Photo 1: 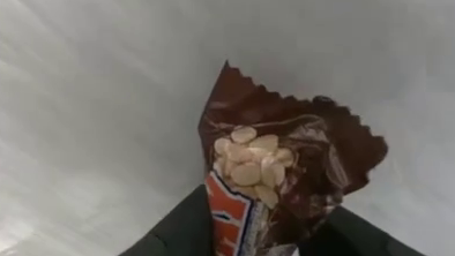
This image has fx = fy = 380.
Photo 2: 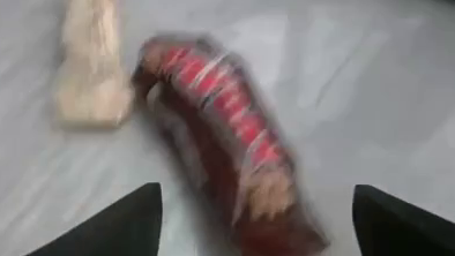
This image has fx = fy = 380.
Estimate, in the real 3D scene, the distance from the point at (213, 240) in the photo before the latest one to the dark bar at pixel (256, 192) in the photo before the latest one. Roughly 1.7 centimeters.
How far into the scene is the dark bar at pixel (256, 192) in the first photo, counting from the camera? Close to 7.3 centimeters.
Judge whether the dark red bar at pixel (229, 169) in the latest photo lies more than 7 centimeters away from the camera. yep
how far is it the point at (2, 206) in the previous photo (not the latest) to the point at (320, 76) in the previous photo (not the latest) It's about 12.8 centimeters.
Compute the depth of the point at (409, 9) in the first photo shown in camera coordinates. The depth is 7.5 centimeters.
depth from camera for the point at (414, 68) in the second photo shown I'd say 19.6 centimeters.
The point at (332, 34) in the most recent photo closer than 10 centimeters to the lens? nope
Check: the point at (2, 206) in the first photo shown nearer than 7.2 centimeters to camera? nope
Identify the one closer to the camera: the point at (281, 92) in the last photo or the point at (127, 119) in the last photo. The point at (127, 119) in the last photo.
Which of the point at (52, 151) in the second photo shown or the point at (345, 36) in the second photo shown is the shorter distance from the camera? The point at (52, 151) in the second photo shown is closest.
